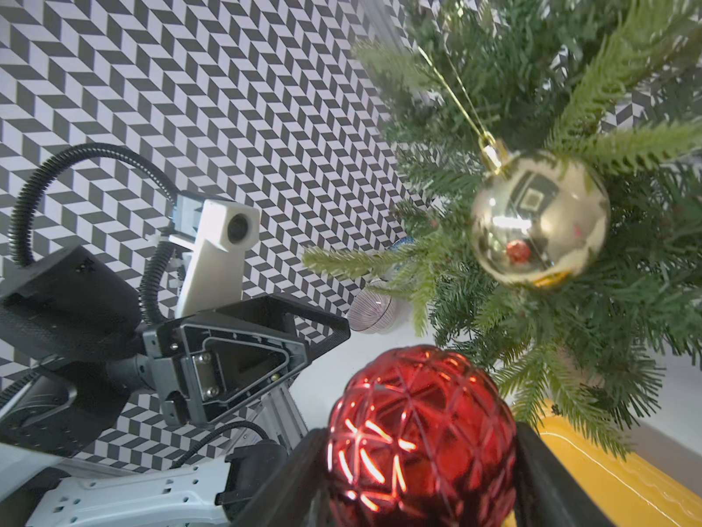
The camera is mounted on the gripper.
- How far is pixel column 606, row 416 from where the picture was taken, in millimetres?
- Approximately 162 mm
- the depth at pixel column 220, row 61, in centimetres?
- Approximately 55.3 cm
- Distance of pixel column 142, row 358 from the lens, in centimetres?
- Approximately 23.8 cm
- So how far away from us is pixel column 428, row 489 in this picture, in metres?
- Approximately 0.061 m
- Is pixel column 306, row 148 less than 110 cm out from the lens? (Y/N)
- Y
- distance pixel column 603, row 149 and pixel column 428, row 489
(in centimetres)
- Approximately 13.4 cm
